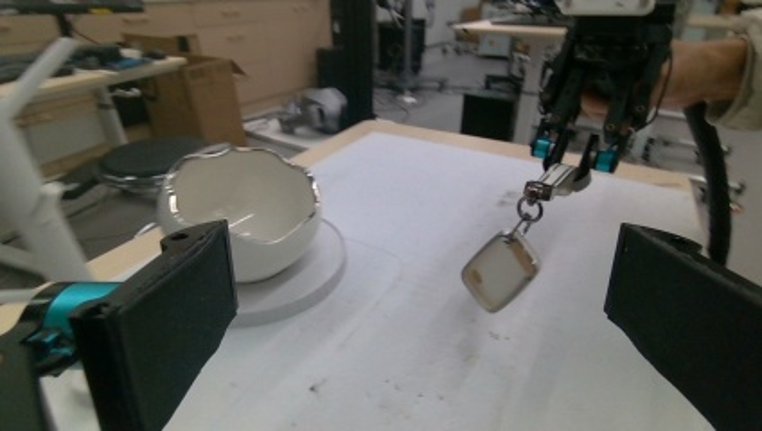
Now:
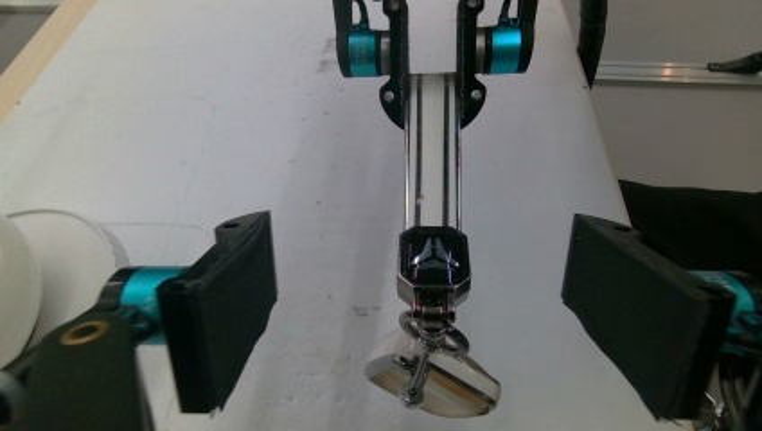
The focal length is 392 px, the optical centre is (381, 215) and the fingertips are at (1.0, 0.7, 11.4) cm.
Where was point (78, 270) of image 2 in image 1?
[321, 250]
